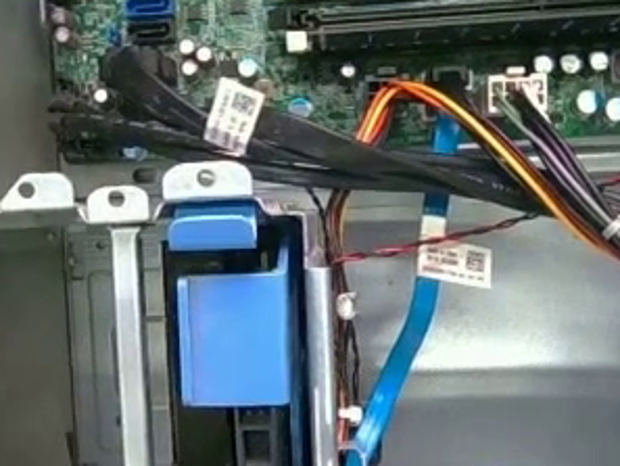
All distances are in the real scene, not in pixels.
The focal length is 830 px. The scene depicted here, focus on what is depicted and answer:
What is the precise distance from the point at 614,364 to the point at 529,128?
0.366 ft

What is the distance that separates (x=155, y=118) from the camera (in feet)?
0.82

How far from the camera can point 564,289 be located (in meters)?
0.32

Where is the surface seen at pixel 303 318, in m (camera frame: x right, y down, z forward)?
(-0.002, 0.018, 0.174)

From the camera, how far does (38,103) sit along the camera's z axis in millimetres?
283

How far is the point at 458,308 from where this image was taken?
1.053ft

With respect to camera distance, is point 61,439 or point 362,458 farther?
point 61,439

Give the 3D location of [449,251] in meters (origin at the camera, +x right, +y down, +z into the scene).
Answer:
(0.043, 0.006, 0.261)

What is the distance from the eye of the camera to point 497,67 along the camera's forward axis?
0.29 meters

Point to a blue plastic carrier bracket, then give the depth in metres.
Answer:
(239,339), 0.162 metres

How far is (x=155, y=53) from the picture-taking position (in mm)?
291

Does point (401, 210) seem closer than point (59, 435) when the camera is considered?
No

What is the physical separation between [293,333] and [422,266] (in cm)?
9.8

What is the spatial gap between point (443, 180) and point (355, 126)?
5.5cm

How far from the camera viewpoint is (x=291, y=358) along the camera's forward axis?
0.544ft

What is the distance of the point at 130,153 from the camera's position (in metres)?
0.31

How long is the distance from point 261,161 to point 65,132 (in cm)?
8.9

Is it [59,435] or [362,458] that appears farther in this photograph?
[59,435]
